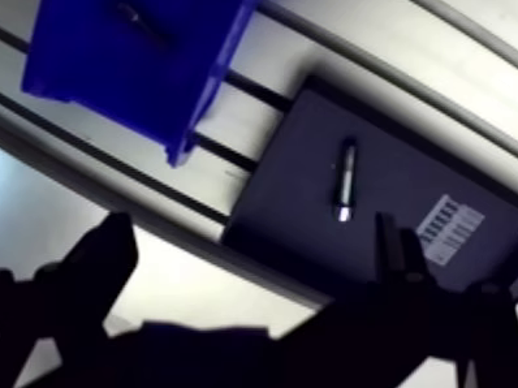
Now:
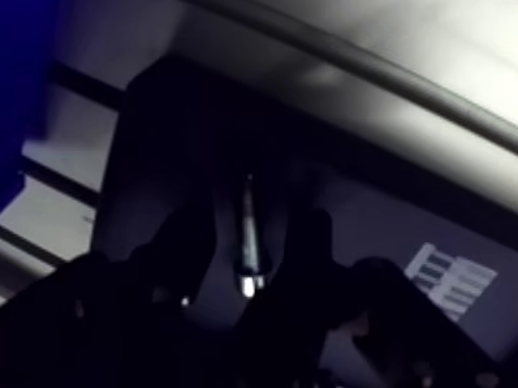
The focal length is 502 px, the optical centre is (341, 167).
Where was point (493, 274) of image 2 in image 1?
[482, 217]
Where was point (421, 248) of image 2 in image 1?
[441, 197]
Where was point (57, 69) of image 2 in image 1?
[225, 73]
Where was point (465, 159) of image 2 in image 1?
[469, 147]
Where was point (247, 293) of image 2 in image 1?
[342, 219]
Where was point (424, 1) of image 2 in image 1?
[455, 59]
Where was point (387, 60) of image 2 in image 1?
[430, 88]
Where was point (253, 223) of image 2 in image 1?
[350, 175]
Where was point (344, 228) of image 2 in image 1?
[398, 182]
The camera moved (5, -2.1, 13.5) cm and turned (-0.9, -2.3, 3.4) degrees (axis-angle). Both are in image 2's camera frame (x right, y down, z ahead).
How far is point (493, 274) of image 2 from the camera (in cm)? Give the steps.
In image 1: (482, 217)
Lens distortion: too large to triangulate
Depth ~ 19.5 cm
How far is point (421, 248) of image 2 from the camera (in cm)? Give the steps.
In image 1: (441, 197)
Lens distortion: small
With the camera's turn undone = (441, 197) rotated by (0.9, 2.3, -3.4) degrees = (463, 183)
Shift in y = 183 - 248 = -65 px
Pixels from centre = 183 - 167 = 16 px
Depth = (focal length * move down - pixels from centre * move ahead) / shift = (502 * (-2.1) - 16 * 13.5) / (-65) = (-1054.2 - 216) / (-65) = -1270.2 / (-65) = 19.5 cm
